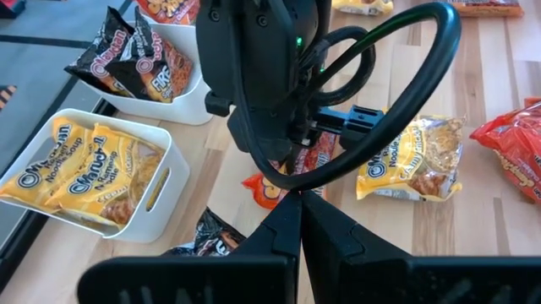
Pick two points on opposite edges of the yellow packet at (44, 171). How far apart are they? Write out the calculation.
Actual size ≈ 11.2 cm
Endpoints: (26, 202), (73, 122)
Size in pixels = sqrt((73 - 26)^2 + (202 - 122)^2) = 93 px
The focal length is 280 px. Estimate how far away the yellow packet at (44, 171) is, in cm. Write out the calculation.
Distance = focal length * actual size / size in pixels = 280 * 11.2 / 93 = 33.7 cm
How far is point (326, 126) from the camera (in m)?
0.261
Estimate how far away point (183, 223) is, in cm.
36.6
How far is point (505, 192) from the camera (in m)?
0.328
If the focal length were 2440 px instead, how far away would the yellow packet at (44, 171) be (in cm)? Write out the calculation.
Distance = focal length * actual size / size in pixels = 2440 * 11.2 / 93 = 293.8 cm
